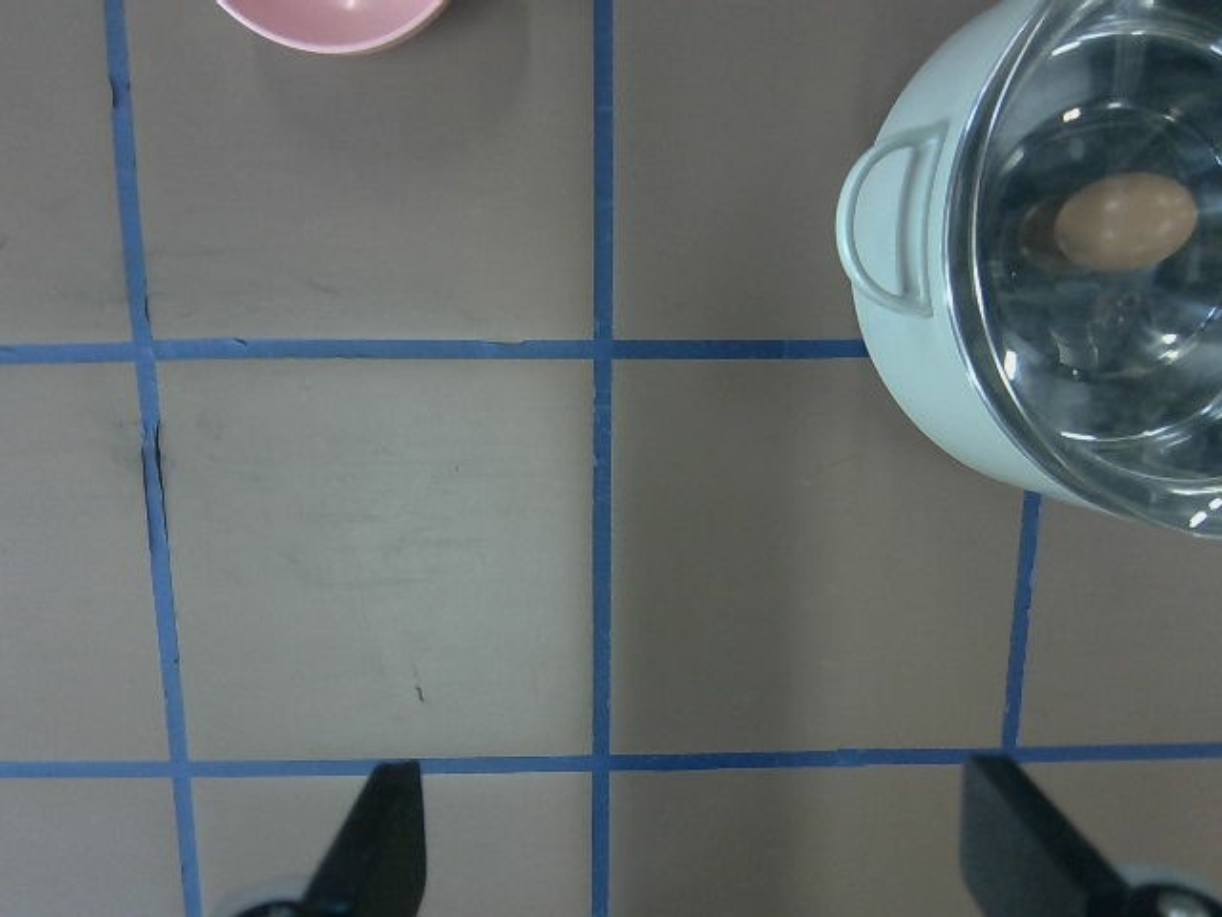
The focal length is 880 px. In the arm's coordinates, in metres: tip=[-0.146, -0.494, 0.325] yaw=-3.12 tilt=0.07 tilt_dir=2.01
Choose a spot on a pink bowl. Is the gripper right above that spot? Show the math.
Pink bowl: pixel (354, 33)
Spot straight below the gripper: (623, 469)
Gap right in the image: about -0.124 m
Gap up in the image: about 0.214 m
Image right, in the arm's axes = (cos(yaw), sin(yaw)) = (cos(-3.12), sin(-3.12)) = (-1.000, -0.022)
Image up, in the arm's axes = (-sin(yaw), cos(yaw)) = (0.022, -1.000)
Move = gap right * image right + gap up * image up = -0.124 * (-1.000, -0.022) + 0.214 * (0.022, -1.000) = (0.129, -0.211) m
Goal = tip + move = (-0.146, -0.494) + (0.129, -0.211) = (-0.017, -0.705) m
Length of the move = sqrt(0.129^2 + (-0.211)^2) = 0.247 m
Lined up (within 0.02 m)? 0.247 >= 0.02, so no
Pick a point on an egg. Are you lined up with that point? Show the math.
Egg: pixel (1127, 220)
Spot straight below the gripper: (623, 469)
Gap right in the image: about 0.223 m
Gap up in the image: about 0.122 m
Image right, in the arm's axes = (cos(yaw), sin(yaw)) = (cos(-3.12), sin(-3.12)) = (-1.000, -0.022)
Image up, in the arm's axes = (-sin(yaw), cos(yaw)) = (0.022, -1.000)
Move = gap right * image right + gap up * image up = 0.223 * (-1.000, -0.022) + 0.122 * (0.022, -1.000) = (-0.220, -0.127) m
Goal = tip + move = (-0.146, -0.494) + (-0.220, -0.127) = (-0.366, -0.621) m
Length of the move = sqrt((-0.220)^2 + (-0.127)^2) = 0.254 m
Lined up (within 0.02 m)? 0.254 >= 0.02, so no
